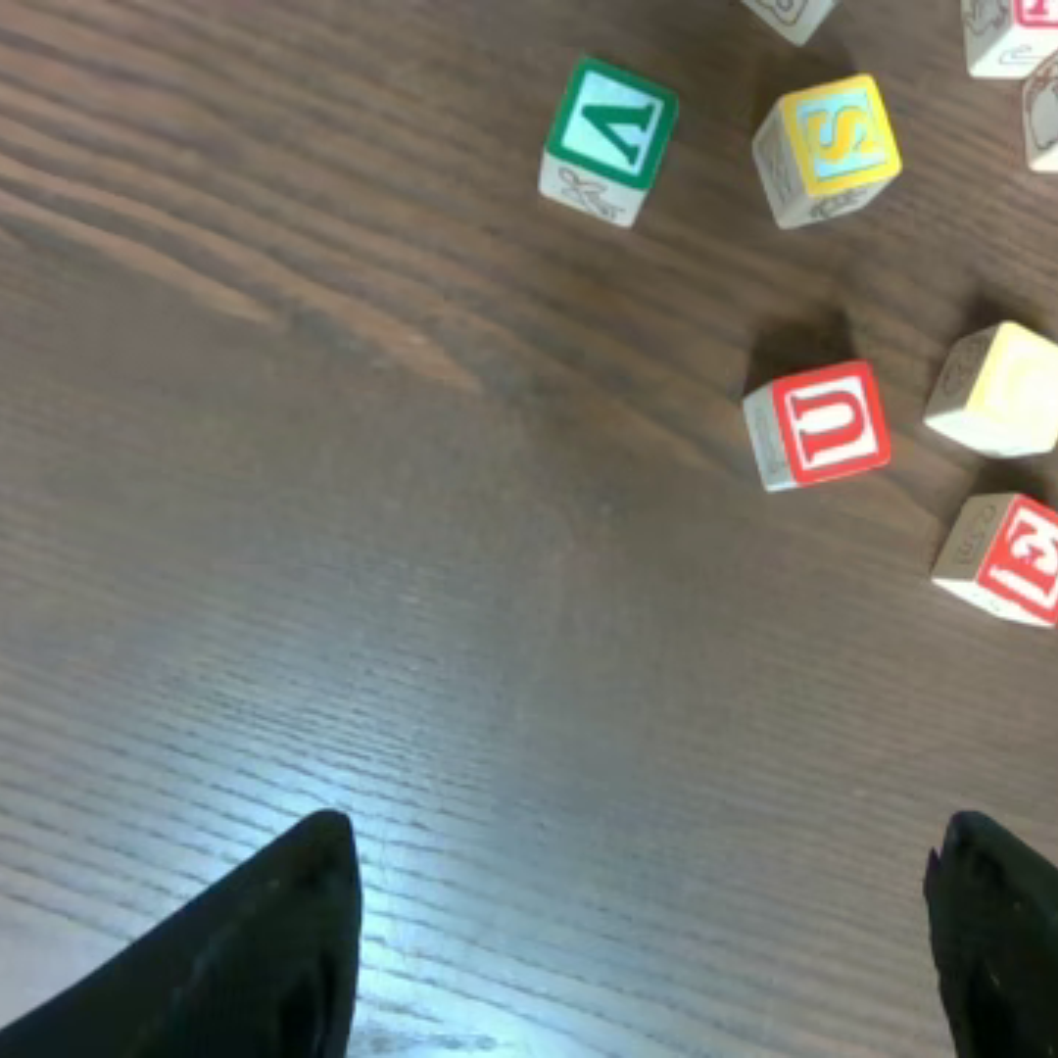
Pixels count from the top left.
**Question:** With the gripper at the image centre, which of its sides is less likely to bump the yellow block located at (839, 121), left or right?
A: right B: left
**Answer:** B: left

**Question:** If someone pokes the right side of the yellow-faced cube located at (1006, 386) from the camera's perspective, does it slide closer or farther with respect to the yellow block located at (839, 121)?
A: farther B: closer
**Answer:** B: closer

**Question:** If you rotated this photo by 180 degrees, would the yellow block located at (839, 121) be the higher of the two, compared with the yellow-faced cube located at (1006, 386)?
A: no B: yes
**Answer:** A: no

